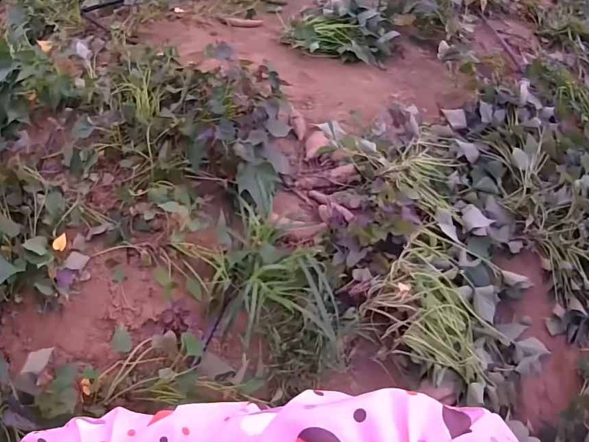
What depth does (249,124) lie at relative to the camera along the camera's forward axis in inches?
38.01

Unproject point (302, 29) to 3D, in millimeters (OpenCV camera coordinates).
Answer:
(59, -705, 1463)

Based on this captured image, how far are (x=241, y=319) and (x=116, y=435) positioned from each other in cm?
56.6

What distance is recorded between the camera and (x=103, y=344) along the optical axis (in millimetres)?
774

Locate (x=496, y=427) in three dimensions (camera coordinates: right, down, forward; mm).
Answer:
(106, 95, 174)

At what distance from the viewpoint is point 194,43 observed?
4.521 feet

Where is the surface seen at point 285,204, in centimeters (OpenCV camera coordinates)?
(-2.3, -4.2, 109.2)

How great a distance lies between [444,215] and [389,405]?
3.152 ft

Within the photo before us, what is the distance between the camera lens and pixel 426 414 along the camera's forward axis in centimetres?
17.0

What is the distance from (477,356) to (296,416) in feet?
2.73

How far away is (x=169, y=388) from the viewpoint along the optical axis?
68.1 centimetres

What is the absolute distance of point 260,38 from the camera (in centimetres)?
152.1

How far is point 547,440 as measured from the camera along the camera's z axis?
2.445ft

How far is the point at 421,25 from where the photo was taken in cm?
157.2

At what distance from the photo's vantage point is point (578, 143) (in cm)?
118.3
